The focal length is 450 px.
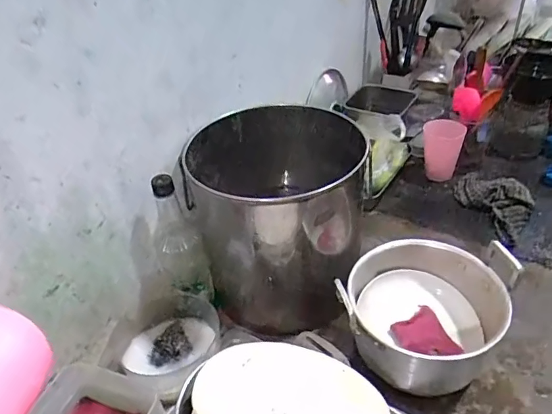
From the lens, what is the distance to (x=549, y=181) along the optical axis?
0.92 m

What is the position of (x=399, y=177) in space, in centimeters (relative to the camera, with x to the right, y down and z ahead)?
(26.9, -6.4, 98.4)

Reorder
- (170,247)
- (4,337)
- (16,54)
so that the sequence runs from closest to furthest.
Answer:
(4,337)
(16,54)
(170,247)

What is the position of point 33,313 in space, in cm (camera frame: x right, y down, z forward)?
(-30.0, 13.2, 56.5)

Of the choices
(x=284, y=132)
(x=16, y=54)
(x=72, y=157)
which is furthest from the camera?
(x=284, y=132)

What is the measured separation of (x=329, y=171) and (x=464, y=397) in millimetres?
435

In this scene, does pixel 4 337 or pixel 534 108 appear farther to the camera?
pixel 534 108

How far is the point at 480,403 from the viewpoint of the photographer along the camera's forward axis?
62.6 centimetres

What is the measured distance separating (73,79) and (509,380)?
2.304 feet

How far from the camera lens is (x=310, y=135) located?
78.4 cm

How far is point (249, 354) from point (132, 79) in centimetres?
39.4

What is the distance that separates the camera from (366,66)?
1140mm

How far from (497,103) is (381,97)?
29.0 centimetres

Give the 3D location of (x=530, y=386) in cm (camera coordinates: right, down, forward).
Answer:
(36.2, 25.5, 63.8)

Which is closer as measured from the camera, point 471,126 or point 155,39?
point 155,39

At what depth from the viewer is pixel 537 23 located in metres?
1.26

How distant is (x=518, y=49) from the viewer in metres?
0.90

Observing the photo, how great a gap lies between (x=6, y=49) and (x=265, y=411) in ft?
1.61

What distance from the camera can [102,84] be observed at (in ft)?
1.84

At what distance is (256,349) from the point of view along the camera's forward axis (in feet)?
1.97

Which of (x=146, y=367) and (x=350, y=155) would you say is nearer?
(x=146, y=367)

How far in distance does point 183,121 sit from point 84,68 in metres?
0.19

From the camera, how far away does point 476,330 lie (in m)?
0.69
